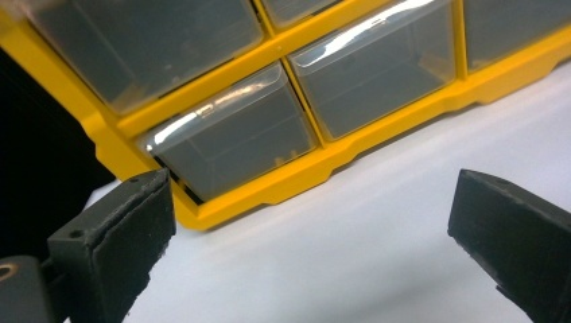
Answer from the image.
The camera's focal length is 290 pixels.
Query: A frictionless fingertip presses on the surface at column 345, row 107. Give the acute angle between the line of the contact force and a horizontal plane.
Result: Approximately 1 degree.
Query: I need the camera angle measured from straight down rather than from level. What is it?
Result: Approximately 54 degrees.
